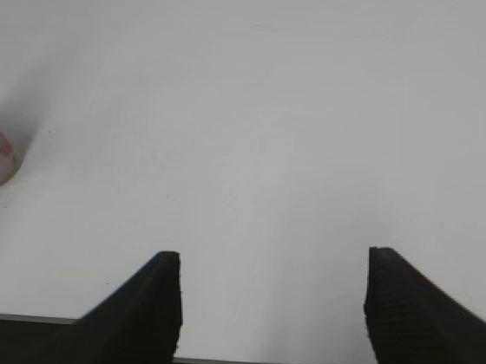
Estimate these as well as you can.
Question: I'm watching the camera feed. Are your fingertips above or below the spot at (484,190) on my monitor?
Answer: below

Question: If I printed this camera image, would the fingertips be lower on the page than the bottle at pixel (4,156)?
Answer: yes

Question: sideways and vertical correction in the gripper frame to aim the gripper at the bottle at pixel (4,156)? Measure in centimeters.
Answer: left by 26.4 centimetres and down by 7.1 centimetres

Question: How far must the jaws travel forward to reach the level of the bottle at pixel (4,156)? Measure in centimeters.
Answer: 31.2 centimetres

